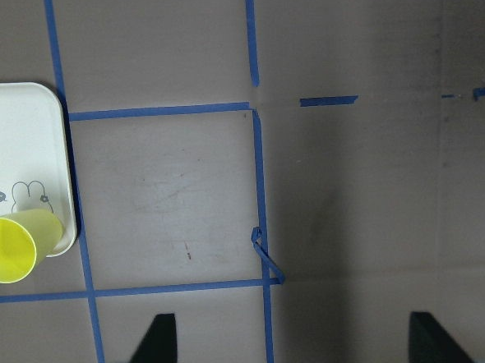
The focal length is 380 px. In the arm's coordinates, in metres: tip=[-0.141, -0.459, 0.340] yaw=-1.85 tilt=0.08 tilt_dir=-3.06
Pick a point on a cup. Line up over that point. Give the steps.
Cup: at (31, 232)
Going straight down, the gripper lands at: (267, 178)
Gap right in the image: about -0.266 m
Gap up in the image: about -0.042 m
Image right, in the arm's axes = (cos(yaw), sin(yaw)) = (cos(-1.85), sin(-1.85)) = (-0.276, -0.961)
Image up, in the arm's axes = (-sin(yaw), cos(yaw)) = (0.961, -0.276)
Move = gap right * image right + gap up * image up = -0.266 * (-0.276, -0.961) + (-0.042) * (0.961, -0.276) = (0.033, 0.267) m
Goal = tip + move = (-0.141, -0.459) + (0.033, 0.267) = (-0.108, -0.192) m
Length of the move = sqrt(0.033^2 + 0.267^2) = 0.269 m
Lined up already (within 0.02 m)? 0.269 >= 0.02, so no
